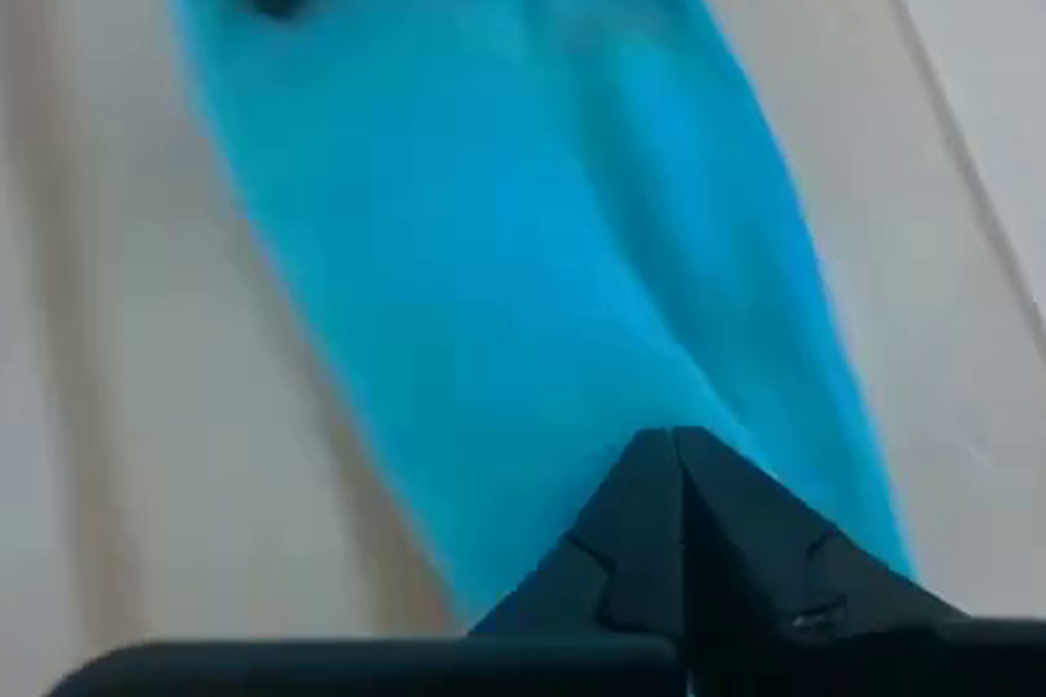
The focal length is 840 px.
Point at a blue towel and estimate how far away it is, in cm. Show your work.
Position in the image: (489, 130)
Edges: (324, 346), (770, 142)
Size in the image = √((770 − 324)² + (346 − 142)²) = 490 px
Physical size ≈ 8.8 cm
Depth = focal length × physical size ÷ size in the image = 840 × 8.8 ÷ 490 = 15.1 cm
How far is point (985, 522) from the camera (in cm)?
14.7
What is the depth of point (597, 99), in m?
0.15
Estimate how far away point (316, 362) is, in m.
0.14
